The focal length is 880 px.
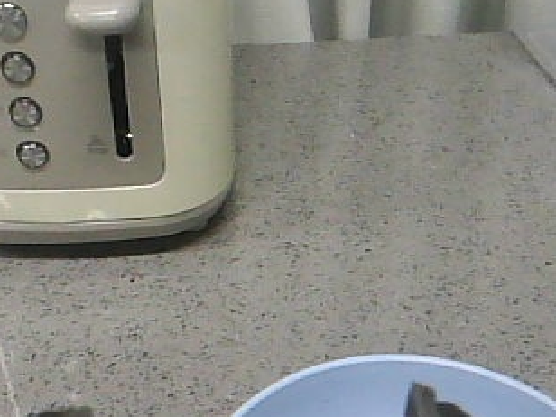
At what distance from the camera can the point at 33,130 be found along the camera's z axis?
385 mm

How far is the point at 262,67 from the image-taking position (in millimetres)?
617

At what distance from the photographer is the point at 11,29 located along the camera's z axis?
359 millimetres

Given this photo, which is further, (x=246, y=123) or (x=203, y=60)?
(x=246, y=123)

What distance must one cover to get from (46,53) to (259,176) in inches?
6.52

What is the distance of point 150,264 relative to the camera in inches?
16.90

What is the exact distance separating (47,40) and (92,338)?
5.04 inches

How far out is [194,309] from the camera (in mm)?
401

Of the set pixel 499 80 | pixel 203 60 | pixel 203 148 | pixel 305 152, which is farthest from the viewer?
pixel 499 80

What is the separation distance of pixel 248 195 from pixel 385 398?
0.203 meters

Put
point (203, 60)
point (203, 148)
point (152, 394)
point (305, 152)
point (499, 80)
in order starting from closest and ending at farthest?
point (152, 394) → point (203, 60) → point (203, 148) → point (305, 152) → point (499, 80)

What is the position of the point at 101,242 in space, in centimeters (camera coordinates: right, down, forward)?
(-8.9, 1.7, 44.4)

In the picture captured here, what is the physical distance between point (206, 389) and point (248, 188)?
153 mm

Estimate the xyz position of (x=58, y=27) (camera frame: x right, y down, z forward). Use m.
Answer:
(-0.088, -0.073, 0.359)

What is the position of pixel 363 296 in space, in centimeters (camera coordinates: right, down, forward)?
(4.0, 4.1, 41.0)

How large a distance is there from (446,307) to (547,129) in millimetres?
188

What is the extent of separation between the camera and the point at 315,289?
41.5 cm

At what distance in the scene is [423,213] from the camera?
18.42 inches

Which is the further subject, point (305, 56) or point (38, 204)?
point (305, 56)

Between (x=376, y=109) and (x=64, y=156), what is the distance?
0.238 m

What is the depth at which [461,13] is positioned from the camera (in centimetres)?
67.9

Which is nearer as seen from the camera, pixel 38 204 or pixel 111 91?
pixel 111 91

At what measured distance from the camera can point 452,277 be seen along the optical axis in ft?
1.389
